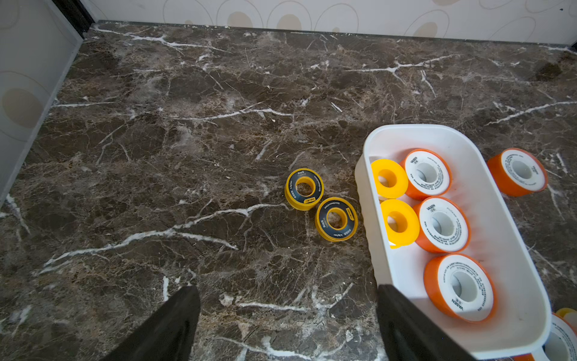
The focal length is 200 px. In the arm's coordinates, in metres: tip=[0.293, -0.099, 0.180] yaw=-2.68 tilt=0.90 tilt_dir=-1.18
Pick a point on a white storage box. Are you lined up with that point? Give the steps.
White storage box: at (511, 334)
Spot straight below the gripper: (274, 285)
Gap right in the picture ≈ 0.246 m
Gap up in the picture ≈ -0.044 m
Picture right, in the arm's axes = (cos(yaw), sin(yaw)) = (cos(-2.68), sin(-2.68)) = (-0.895, -0.445)
Picture up, in the arm's axes = (-sin(yaw), cos(yaw)) = (0.445, -0.895)
Move = gap right × picture right + gap up × picture up = 0.246 × (-0.895, -0.445) + (-0.044) × (0.445, -0.895) = (-0.240, -0.070) m
Goal = tip + move = (0.293, -0.099) + (-0.240, -0.070) = (0.053, -0.169) m
Distance to move = √((-0.240)² + (-0.070)²) = 0.250 m
Lined up (within 0.02 m)? 0.250 ≥ 0.02, so no
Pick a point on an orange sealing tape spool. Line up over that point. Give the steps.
Orange sealing tape spool: at (459, 287)
Spot straight below the gripper: (274, 285)
Gap right in the picture ≈ 0.240 m
Gap up in the picture ≈ -0.005 m
Picture right, in the arm's axes = (cos(yaw), sin(yaw)) = (cos(-2.68), sin(-2.68)) = (-0.895, -0.445)
Picture up, in the arm's axes = (-sin(yaw), cos(yaw)) = (0.445, -0.895)
Move = gap right × picture right + gap up × picture up = 0.240 × (-0.895, -0.445) + (-0.005) × (0.445, -0.895) = (-0.217, -0.102) m
Goal = tip + move = (0.293, -0.099) + (-0.217, -0.102) = (0.076, -0.201) m
Distance to move = √((-0.217)² + (-0.102)²) = 0.240 m
Lined up to begin with (within 0.02 m)? 0.240 ≥ 0.02, so no
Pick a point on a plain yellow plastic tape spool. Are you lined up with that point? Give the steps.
Plain yellow plastic tape spool: at (385, 168)
Spot straight below the gripper: (274, 285)
Gap right in the picture ≈ 0.160 m
Gap up in the picture ≈ 0.143 m
Picture right, in the arm's axes = (cos(yaw), sin(yaw)) = (cos(-2.68), sin(-2.68)) = (-0.895, -0.445)
Picture up, in the arm's axes = (-sin(yaw), cos(yaw)) = (0.445, -0.895)
Move = gap right × picture right + gap up × picture up = 0.160 × (-0.895, -0.445) + 0.143 × (0.445, -0.895) = (-0.080, -0.199) m
Goal = tip + move = (0.293, -0.099) + (-0.080, -0.199) = (0.213, -0.298) m
Distance to move = √((-0.080)² + (-0.199)²) = 0.214 m
Lined up (within 0.02 m)? 0.214 ≥ 0.02, so no
